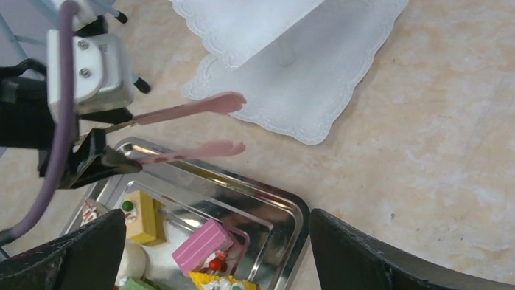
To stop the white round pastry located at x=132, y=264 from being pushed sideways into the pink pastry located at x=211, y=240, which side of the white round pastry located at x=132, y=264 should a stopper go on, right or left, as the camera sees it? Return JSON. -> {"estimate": "right"}
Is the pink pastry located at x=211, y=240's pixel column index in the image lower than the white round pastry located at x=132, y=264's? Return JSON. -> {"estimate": "no"}
